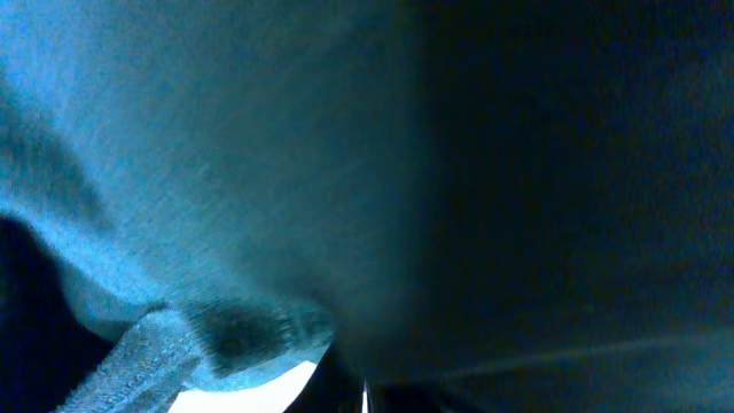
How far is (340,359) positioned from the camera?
70 mm

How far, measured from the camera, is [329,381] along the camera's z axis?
6.2 centimetres
